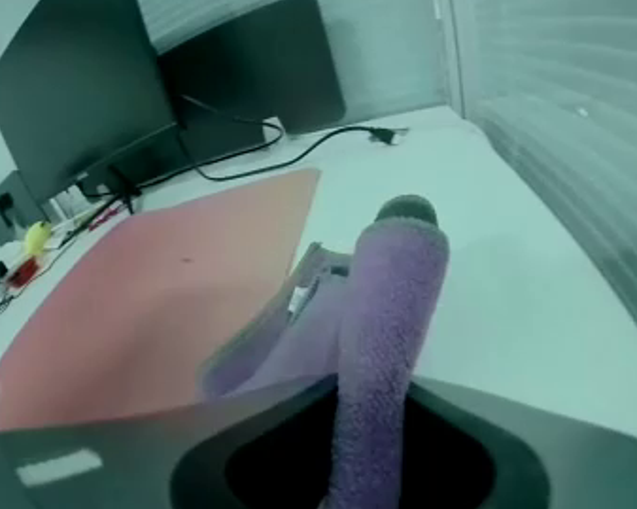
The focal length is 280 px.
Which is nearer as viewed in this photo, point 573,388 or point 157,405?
point 573,388

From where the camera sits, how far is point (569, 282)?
14.4cm

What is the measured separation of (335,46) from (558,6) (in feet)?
1.364

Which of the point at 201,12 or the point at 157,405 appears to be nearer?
the point at 157,405

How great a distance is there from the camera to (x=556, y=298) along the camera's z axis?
14.1 centimetres

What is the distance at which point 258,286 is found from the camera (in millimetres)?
255

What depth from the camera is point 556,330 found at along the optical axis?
0.128 metres

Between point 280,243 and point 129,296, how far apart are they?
199 mm

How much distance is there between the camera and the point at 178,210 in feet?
1.542

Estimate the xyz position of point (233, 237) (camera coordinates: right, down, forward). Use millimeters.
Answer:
(-99, -19, 337)

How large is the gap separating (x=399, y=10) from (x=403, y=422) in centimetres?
61.8

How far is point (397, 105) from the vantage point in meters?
0.539

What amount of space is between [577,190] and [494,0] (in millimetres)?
313

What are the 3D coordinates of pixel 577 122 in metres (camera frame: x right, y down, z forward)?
(0.264, -0.138, 0.207)

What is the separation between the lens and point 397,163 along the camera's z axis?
1.134 ft

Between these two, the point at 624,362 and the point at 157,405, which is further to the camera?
the point at 157,405

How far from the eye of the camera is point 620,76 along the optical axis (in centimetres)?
12.8

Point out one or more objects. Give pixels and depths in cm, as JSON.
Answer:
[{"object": "cloth", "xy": [380, 366], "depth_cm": 9.3}]
